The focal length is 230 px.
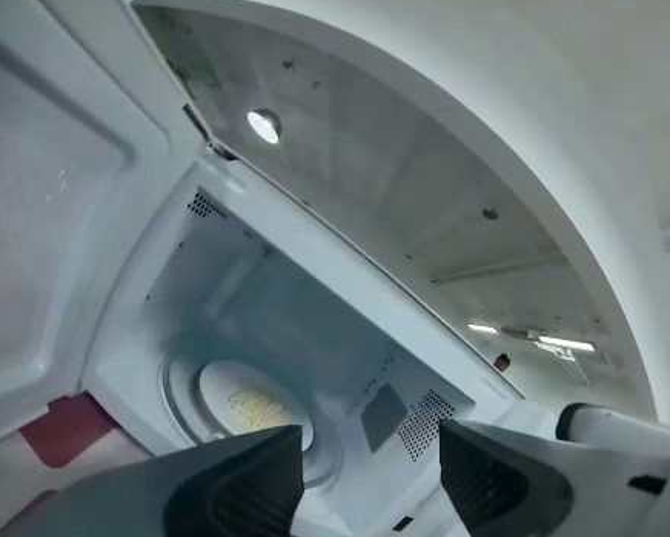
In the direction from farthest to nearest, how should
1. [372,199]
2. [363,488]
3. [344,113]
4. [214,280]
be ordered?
[372,199]
[344,113]
[214,280]
[363,488]

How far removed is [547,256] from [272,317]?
3.357 metres

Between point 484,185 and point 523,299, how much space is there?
2.293 m

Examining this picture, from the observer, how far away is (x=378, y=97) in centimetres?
255.2

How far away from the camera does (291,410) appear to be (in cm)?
27.3

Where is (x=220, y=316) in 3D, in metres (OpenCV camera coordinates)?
(-0.197, 0.076, 0.377)

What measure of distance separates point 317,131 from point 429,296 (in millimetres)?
4379

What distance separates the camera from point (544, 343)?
3011 mm

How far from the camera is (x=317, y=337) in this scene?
0.404 meters

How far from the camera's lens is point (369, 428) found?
26.1 centimetres

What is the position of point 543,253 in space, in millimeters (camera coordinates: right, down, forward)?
(2679, -312, 2345)

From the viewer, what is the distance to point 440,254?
4.435 m

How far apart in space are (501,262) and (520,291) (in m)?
0.651

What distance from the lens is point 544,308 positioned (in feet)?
9.534

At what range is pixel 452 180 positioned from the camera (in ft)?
9.043

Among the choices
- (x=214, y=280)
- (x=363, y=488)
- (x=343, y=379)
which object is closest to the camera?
(x=363, y=488)

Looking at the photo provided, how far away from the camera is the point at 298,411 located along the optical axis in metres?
0.280

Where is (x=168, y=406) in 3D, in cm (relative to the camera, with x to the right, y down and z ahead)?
(-15.2, 11.3, 16.2)

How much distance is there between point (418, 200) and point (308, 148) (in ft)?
7.869

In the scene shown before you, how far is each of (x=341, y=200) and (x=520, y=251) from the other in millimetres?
3880

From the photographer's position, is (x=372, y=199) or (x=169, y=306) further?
(x=372, y=199)

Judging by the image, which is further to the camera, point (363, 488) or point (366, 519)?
point (363, 488)
